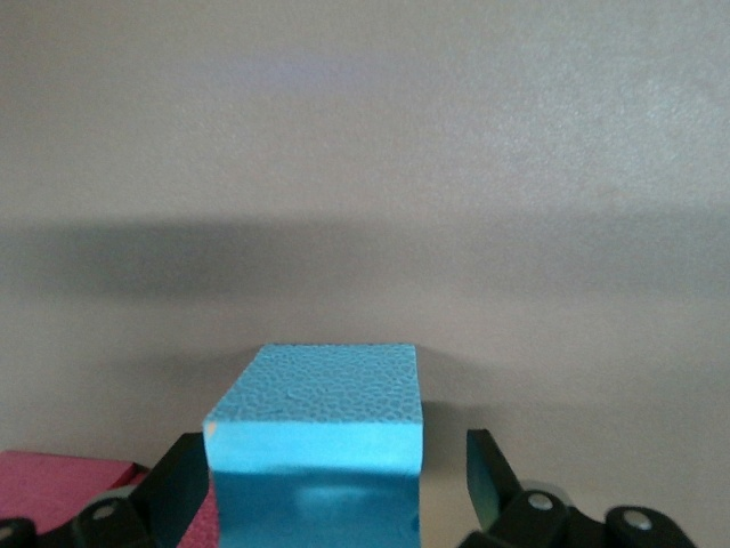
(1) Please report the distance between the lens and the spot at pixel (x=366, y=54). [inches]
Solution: 6.0 in
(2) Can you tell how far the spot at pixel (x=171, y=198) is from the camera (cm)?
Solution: 16.7 cm
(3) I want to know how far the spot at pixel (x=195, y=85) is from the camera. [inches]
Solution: 6.2 in
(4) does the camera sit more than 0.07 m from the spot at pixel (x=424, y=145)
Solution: yes
